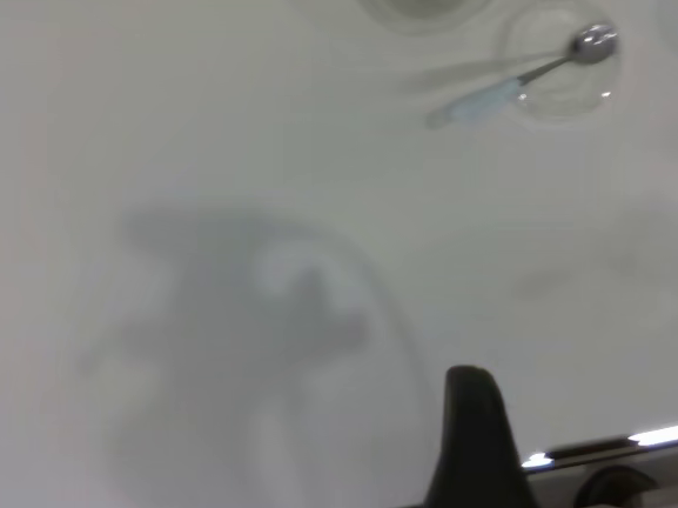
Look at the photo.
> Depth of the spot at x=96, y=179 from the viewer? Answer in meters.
Around 0.500m.
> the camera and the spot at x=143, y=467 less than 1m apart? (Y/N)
Y
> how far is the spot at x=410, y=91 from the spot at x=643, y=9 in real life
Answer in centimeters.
That's roughly 18.2cm.
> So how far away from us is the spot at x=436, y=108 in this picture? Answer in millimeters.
About 517mm.
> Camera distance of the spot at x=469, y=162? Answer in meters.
That's 0.521m.
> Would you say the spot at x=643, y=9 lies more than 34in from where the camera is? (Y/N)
N
